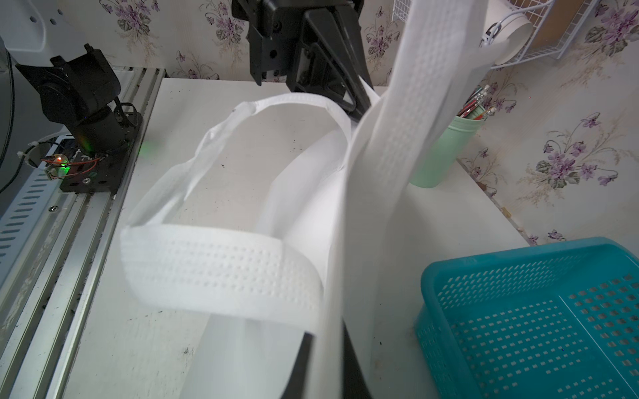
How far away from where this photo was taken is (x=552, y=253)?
296 millimetres

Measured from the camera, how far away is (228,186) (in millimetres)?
404

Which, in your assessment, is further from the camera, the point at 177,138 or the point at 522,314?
the point at 177,138

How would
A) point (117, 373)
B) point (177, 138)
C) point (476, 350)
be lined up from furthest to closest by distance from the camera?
point (177, 138)
point (476, 350)
point (117, 373)

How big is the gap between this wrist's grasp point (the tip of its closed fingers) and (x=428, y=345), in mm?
241

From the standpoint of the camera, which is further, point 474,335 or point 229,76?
point 229,76

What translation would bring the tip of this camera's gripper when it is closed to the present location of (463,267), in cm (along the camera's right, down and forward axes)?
(16.1, 2.3, 16.0)

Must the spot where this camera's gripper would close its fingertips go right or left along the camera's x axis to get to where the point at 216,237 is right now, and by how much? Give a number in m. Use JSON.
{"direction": "left", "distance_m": 0.034}

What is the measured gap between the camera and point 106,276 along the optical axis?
285mm

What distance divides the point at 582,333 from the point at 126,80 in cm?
101.3

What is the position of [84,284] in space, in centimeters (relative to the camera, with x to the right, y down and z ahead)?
(-30.3, 10.2, 28.5)

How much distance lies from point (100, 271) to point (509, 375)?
0.549 meters

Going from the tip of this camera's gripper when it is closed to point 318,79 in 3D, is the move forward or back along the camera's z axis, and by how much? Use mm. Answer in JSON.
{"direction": "forward", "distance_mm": 99}

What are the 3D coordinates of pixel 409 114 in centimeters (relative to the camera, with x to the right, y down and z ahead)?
(3.1, -2.7, 7.9)

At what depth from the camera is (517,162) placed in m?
0.492

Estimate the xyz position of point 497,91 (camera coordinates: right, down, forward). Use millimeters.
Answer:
(410, -232, 522)

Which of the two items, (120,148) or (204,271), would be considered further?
(120,148)

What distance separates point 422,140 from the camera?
0.084m

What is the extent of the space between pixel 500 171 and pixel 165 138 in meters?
0.739

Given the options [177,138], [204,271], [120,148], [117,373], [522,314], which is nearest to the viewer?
[204,271]

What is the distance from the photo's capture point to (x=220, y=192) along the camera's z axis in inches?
15.47

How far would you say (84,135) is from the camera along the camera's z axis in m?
0.354

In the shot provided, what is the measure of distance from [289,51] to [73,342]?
360 mm

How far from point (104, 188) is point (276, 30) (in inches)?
14.91

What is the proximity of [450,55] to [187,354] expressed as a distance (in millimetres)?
335

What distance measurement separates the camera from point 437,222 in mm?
435

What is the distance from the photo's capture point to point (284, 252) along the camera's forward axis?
0.233 ft
